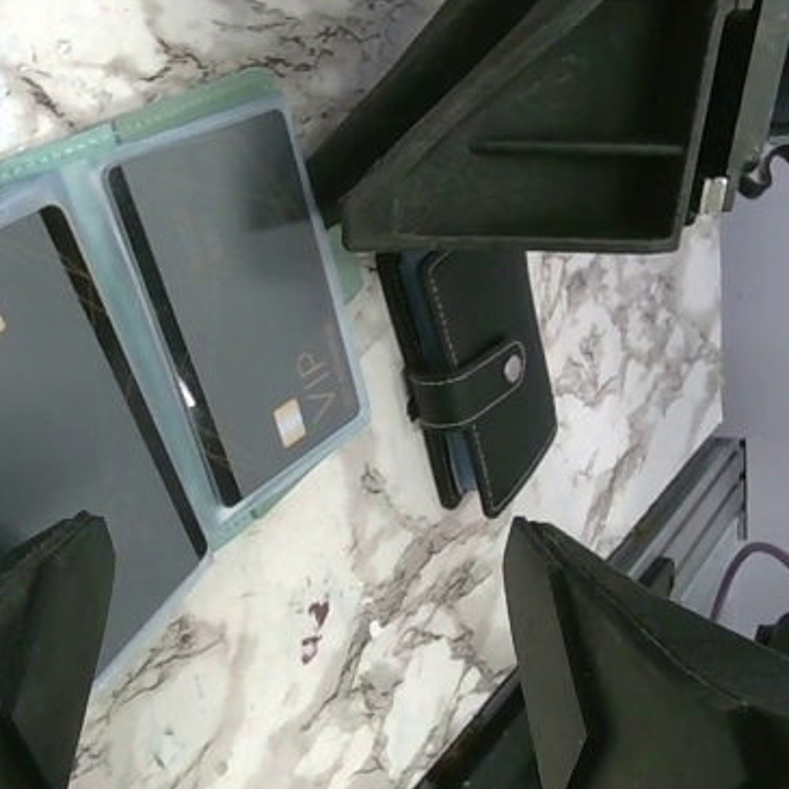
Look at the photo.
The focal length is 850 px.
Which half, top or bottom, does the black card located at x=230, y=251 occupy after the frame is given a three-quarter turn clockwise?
bottom
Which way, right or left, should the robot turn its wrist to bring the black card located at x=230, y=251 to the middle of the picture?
left
